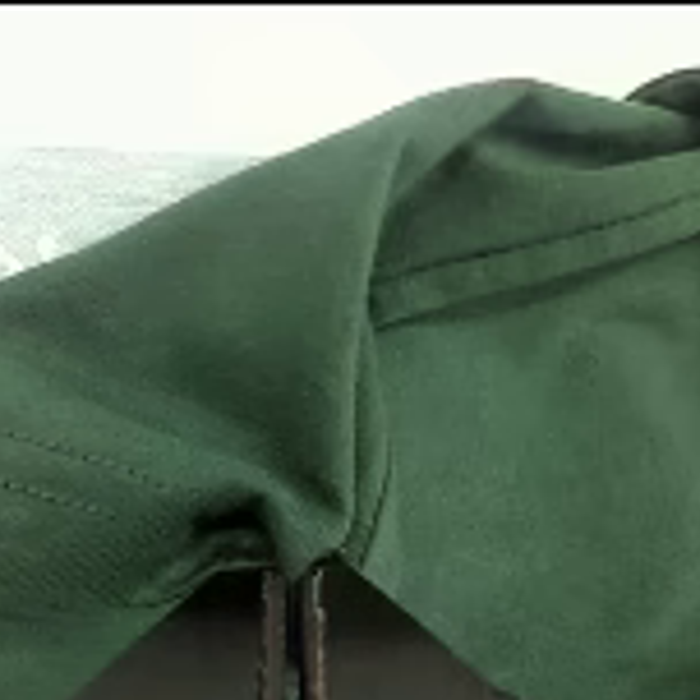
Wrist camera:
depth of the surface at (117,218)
19.7 cm

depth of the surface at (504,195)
22.1 cm

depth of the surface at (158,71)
19.5 cm

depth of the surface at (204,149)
20.3 cm

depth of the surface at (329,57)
21.2 cm

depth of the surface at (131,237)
17.5 cm

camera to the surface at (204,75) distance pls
20.0 cm

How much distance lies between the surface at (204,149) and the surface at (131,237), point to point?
3.4 cm

